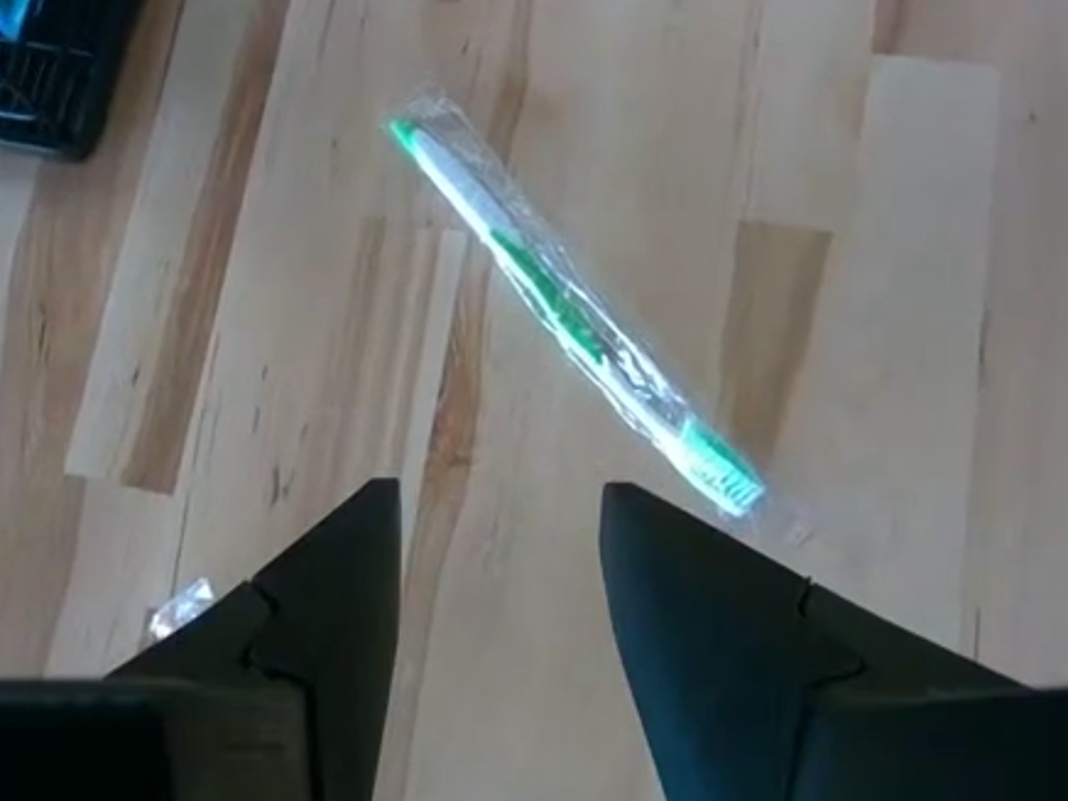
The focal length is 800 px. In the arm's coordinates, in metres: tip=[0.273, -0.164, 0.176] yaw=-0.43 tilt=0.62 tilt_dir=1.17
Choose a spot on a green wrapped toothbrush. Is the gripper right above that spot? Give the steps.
Green wrapped toothbrush: pixel (576, 329)
Spot straight below the gripper: (463, 574)
Gap right in the picture ≈ 0.039 m
Gap up in the picture ≈ 0.081 m
Picture right, in the arm's axes = (cos(yaw), sin(yaw)) = (cos(-0.43), sin(-0.43)) = (0.909, -0.417)
Picture up, in the arm's axes = (-sin(yaw), cos(yaw)) = (0.417, 0.909)
Move = gap right · picture right + gap up · picture up = 0.039 · (0.909, -0.417) + 0.081 · (0.417, 0.909) = (0.069, 0.057) m
New position = tip + move = (0.273, -0.164) + (0.069, 0.057) = (0.342, -0.107) m
Distance to move = √(0.069² + 0.057²) = 0.089 m
Lined up (within 0.02 m)? 0.089 ≥ 0.02, so no
